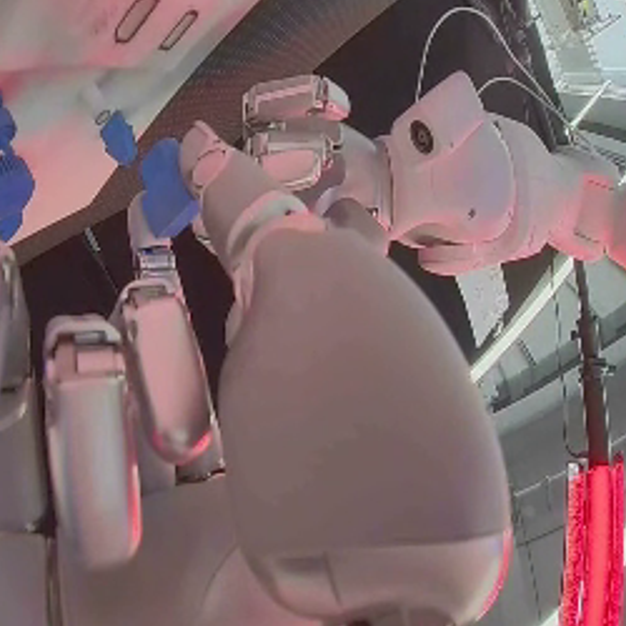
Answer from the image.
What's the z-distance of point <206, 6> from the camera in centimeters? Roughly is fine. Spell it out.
thirteen centimetres
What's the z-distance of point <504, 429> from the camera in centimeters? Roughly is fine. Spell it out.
two hundred eighty-eight centimetres
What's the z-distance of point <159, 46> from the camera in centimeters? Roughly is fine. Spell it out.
thirteen centimetres
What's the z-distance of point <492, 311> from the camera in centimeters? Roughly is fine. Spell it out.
one hundred twenty-one centimetres
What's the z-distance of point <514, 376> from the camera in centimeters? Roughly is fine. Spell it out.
three hundred fifteen centimetres
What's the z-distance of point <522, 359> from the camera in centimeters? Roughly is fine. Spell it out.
three hundred eleven centimetres
